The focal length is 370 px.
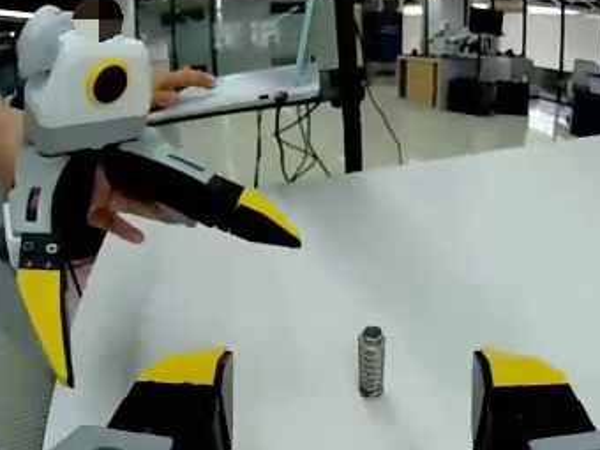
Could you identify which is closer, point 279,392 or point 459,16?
point 279,392

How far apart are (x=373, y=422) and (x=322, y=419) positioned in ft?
0.104

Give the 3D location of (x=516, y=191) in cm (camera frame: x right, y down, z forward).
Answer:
(32.3, -4.6, 49.3)

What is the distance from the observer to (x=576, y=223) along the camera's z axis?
0.385 m

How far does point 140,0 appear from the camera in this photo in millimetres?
4746

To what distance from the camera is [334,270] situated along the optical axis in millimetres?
363

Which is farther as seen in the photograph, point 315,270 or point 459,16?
point 459,16

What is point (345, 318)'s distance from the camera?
0.979 feet

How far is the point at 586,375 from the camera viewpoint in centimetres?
19.5

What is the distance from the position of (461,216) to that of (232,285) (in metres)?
0.291

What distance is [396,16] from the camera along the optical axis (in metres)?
5.054

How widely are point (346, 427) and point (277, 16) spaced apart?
5.696 metres

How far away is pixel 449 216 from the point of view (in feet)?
1.458

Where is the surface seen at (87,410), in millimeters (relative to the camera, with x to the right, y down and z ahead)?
(-157, 137, 215)

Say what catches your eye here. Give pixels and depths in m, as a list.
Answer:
- spring [369,362]: 0.212 m

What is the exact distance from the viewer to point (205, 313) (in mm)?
316

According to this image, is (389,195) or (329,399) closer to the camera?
(329,399)
